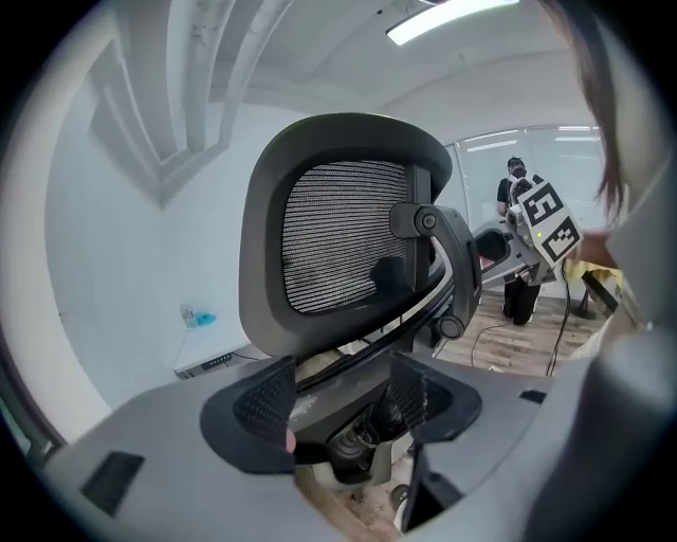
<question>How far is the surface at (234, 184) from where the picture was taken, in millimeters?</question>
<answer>It's about 975 mm away.</answer>
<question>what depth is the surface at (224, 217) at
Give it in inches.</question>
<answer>Looks like 38.0 in.</answer>
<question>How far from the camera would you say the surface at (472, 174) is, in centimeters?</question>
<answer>Around 180.0 cm.</answer>
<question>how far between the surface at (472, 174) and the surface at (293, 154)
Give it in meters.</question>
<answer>My estimate is 3.018 m.</answer>
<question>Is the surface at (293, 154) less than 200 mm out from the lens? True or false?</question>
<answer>True.</answer>
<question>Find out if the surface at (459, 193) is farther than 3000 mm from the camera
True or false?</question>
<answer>False.</answer>
